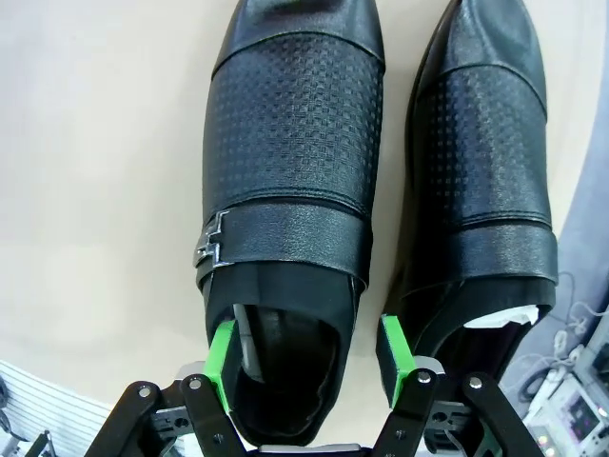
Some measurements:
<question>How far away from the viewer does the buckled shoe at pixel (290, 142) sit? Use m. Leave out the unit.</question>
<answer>0.132</answer>
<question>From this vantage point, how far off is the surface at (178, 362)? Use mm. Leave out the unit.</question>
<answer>258</answer>
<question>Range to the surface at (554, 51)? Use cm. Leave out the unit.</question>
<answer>16.8</answer>
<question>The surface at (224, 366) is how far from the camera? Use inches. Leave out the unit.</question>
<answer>4.2</answer>
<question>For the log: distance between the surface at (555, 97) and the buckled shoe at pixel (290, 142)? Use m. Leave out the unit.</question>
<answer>0.195</answer>
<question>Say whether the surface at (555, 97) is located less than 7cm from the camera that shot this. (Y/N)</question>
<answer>N.</answer>
